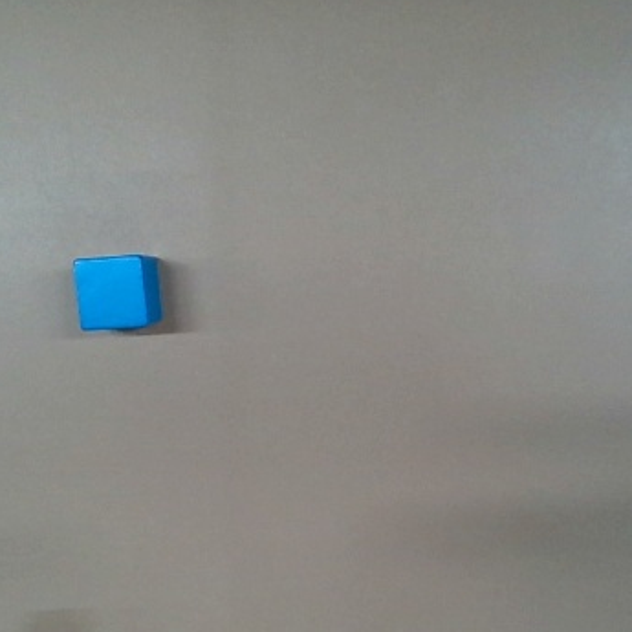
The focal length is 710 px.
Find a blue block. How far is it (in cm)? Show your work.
Position in the image: (118, 294)
Edge pixels: (76, 297), (162, 289)
Span in the image = √((162 - 76)² + (297 - 289)²) = 86 px
Actual span ≈ 6.1 cm
Depth = focal length · actual span / span in the image = 710 · 6.1 / 86 = 50.4 cm
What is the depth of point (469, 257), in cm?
52.4
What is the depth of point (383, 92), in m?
0.502
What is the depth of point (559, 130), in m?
0.504
